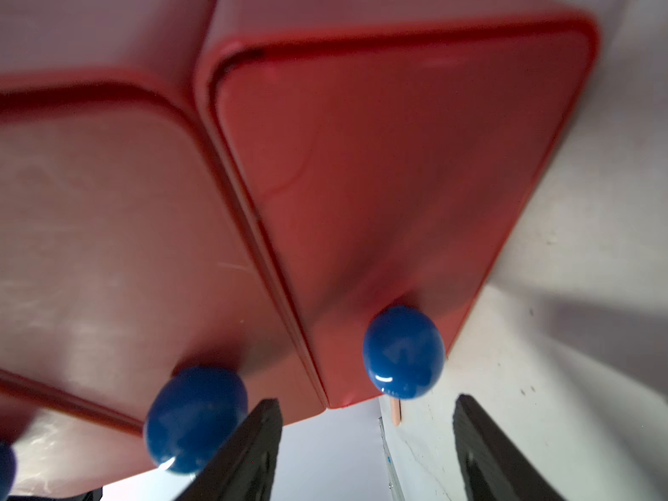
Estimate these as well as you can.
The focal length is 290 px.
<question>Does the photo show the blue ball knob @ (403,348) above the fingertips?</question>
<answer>Yes.</answer>
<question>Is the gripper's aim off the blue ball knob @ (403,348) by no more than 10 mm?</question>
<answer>No.</answer>
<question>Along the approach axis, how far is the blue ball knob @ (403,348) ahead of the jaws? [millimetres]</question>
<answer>That'd be 10 mm.</answer>
